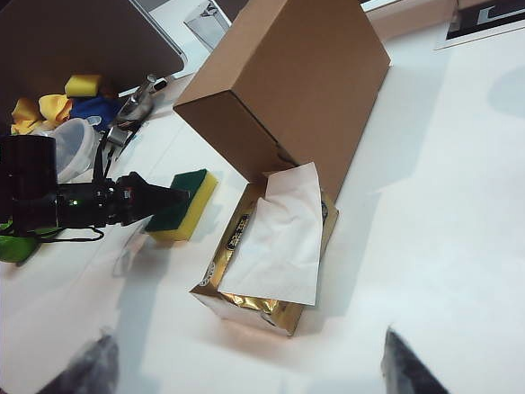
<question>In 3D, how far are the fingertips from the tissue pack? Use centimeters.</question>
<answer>26.5 cm.</answer>
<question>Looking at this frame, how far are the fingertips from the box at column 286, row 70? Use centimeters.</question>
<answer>32.1 cm.</answer>
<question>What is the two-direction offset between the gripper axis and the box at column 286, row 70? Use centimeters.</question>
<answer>Left: 0.2 cm, down: 3.4 cm.</answer>
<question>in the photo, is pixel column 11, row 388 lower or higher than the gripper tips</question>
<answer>Lower.</answer>
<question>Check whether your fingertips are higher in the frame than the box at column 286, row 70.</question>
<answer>No.</answer>
